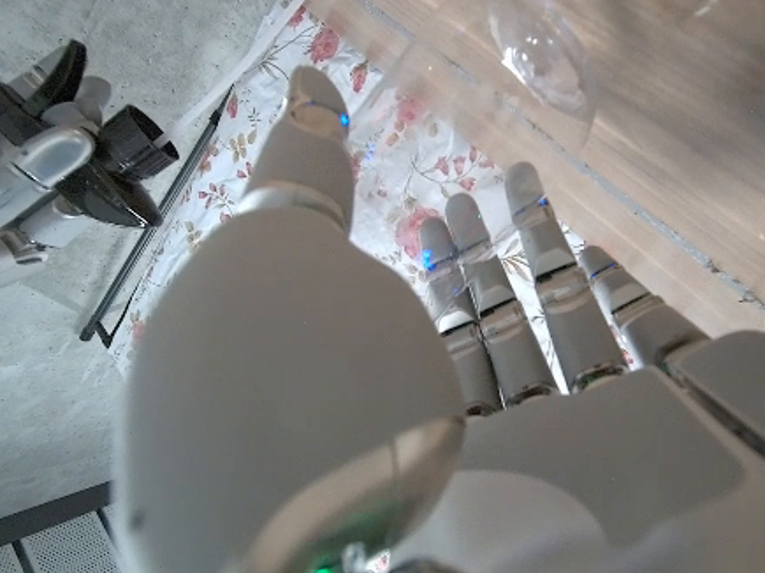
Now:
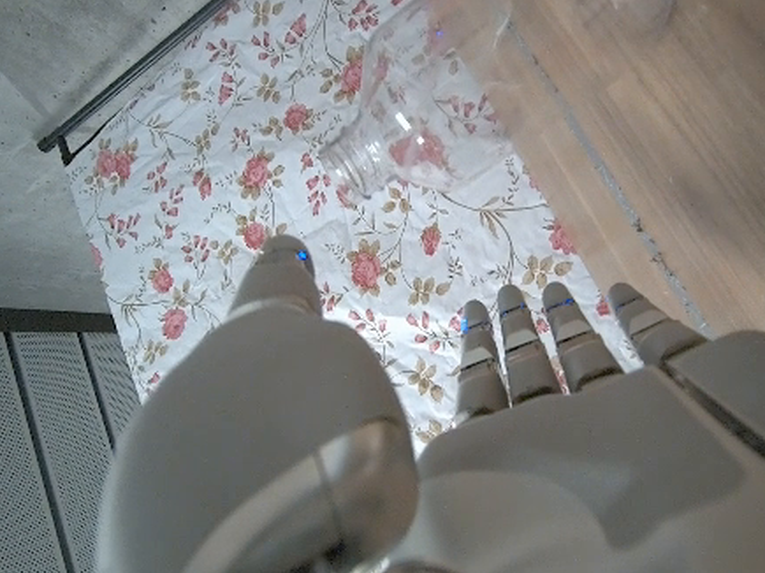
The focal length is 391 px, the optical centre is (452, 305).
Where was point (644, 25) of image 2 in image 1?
[698, 105]
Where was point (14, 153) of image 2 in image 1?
[63, 352]
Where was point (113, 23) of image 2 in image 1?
hidden
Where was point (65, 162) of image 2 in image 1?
[106, 344]
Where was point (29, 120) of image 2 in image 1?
[67, 319]
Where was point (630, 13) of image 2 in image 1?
[671, 93]
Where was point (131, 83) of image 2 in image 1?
[143, 253]
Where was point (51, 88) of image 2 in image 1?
[78, 285]
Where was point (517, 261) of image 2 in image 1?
hidden
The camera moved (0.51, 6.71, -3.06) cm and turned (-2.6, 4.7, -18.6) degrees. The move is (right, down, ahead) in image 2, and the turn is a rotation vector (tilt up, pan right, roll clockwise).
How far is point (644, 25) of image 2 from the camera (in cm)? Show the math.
Match in image 1: (698, 105)
Lens distortion: small, but non-square pixels can throw off triangulation
Estimated depth ≈ 16.0 cm
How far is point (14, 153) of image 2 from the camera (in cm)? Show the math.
Match in image 1: (63, 352)
Lens distortion: small, but non-square pixels can throw off triangulation
Estimated depth ≈ 90.1 cm
